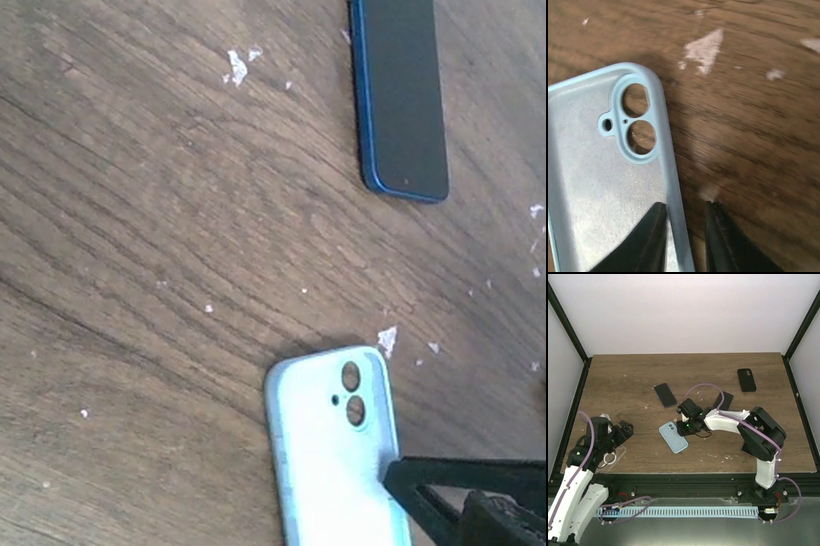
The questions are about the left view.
**Where does the blue-edged phone seen at [396, 68] lie vertically with respect to the gripper's line of approach, according to the wrist camera?**
up: 4.9 centimeters

**Do you need to move left to be aligned with the blue-edged phone seen at [396, 68]? True or false?**
false

**What depth would a depth sensor at the camera report for the blue-edged phone seen at [396, 68]?**
34.7 centimeters

